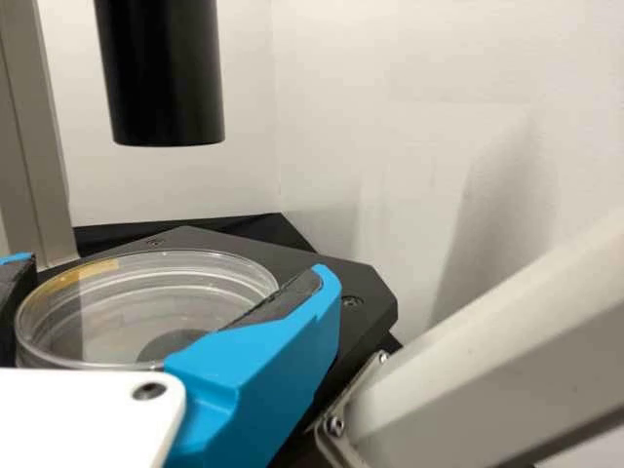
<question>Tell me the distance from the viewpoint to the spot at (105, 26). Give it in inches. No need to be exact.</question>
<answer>6</answer>
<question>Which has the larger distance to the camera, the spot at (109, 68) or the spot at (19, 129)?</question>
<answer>spot at (19, 129)</answer>
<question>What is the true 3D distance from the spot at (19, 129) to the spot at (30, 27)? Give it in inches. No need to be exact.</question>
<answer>2</answer>
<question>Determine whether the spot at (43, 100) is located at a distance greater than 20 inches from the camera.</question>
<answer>no</answer>
